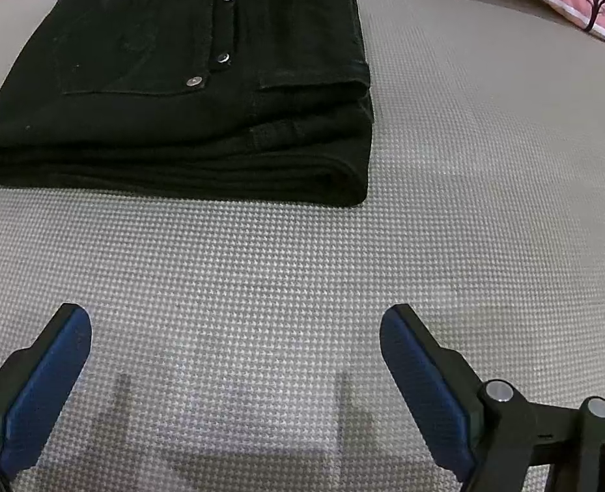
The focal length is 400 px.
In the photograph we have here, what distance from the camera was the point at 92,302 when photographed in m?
0.178

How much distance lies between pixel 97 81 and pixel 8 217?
104 mm

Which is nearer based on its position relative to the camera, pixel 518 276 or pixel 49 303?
pixel 49 303

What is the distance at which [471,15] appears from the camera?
0.322 m

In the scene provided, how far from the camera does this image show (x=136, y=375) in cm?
16.4

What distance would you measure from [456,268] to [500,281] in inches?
1.06

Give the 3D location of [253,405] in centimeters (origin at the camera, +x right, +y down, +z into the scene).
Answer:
(-1.9, 6.9, 16.3)

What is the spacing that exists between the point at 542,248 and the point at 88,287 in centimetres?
24.9

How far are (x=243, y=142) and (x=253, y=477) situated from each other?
15.9cm

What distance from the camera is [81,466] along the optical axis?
0.140 metres

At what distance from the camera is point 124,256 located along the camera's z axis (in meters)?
0.191

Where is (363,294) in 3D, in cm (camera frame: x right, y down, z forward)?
(2.9, 2.3, 19.0)

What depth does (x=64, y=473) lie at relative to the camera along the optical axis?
0.450 ft

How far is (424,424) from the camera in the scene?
0.284 feet

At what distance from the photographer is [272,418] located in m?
0.161

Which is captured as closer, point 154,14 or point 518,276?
point 518,276

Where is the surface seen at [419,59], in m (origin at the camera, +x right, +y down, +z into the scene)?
(0.096, -0.140, 0.280)

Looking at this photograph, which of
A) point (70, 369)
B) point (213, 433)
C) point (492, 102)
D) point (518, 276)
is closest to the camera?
point (70, 369)

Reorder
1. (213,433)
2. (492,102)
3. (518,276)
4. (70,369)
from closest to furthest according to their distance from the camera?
(70,369), (213,433), (518,276), (492,102)

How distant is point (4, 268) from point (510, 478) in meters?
0.239

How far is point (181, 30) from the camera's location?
0.230 m

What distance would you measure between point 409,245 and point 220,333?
0.104m
